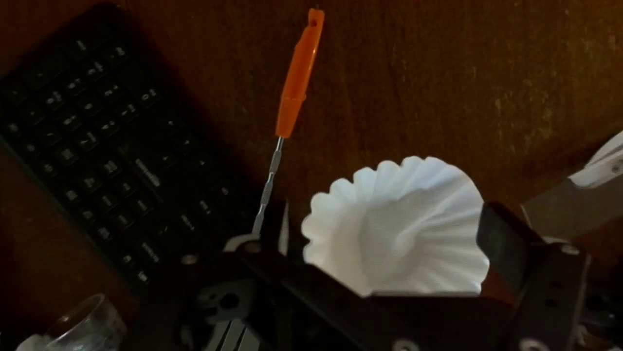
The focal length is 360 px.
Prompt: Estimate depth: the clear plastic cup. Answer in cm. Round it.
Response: 30

